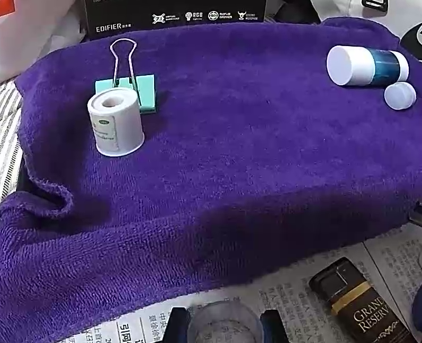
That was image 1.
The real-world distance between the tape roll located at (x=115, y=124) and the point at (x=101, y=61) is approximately 0.10 m.
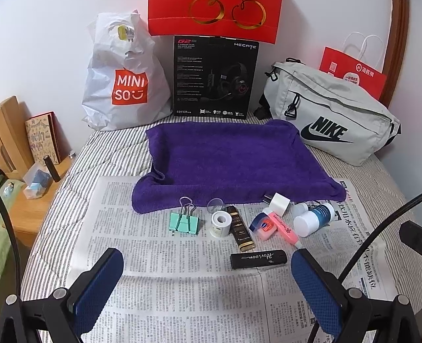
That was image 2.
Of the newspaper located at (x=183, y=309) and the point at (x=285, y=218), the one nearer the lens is the newspaper located at (x=183, y=309).
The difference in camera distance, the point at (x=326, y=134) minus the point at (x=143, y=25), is 0.11 m.
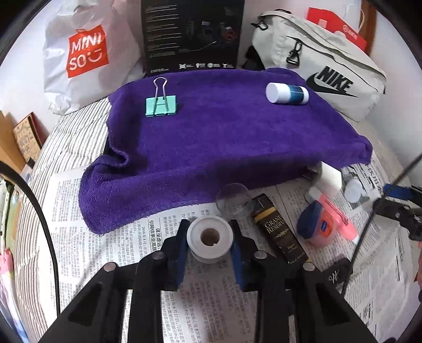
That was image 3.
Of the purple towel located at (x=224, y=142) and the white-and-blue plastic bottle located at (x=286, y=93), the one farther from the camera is the white-and-blue plastic bottle.
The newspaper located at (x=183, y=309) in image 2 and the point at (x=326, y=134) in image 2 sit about 0.49 m from each other.
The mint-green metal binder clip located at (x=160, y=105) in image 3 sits 0.19 m from the camera.
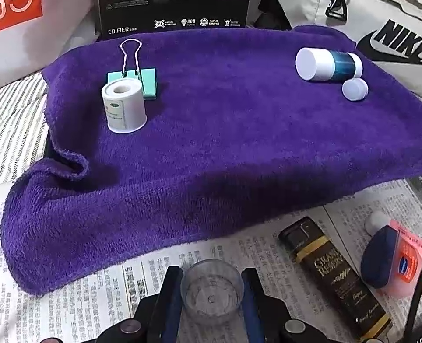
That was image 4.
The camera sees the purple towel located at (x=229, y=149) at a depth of 0.18 m.
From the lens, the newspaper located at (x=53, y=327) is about 0.10 m away.
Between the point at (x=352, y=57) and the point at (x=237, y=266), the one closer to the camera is the point at (x=237, y=266).
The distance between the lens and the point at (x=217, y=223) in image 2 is 0.27 m.
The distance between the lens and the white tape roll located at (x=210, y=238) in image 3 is 0.10 m.
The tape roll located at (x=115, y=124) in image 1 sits 0.17 m from the camera.
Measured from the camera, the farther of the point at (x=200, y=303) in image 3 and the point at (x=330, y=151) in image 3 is the point at (x=330, y=151) in image 3.
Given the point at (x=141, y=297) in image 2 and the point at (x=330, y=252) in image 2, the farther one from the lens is the point at (x=330, y=252) in image 2.
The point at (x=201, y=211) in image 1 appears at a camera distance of 0.11 m.
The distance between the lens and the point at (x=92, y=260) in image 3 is 0.10 m.
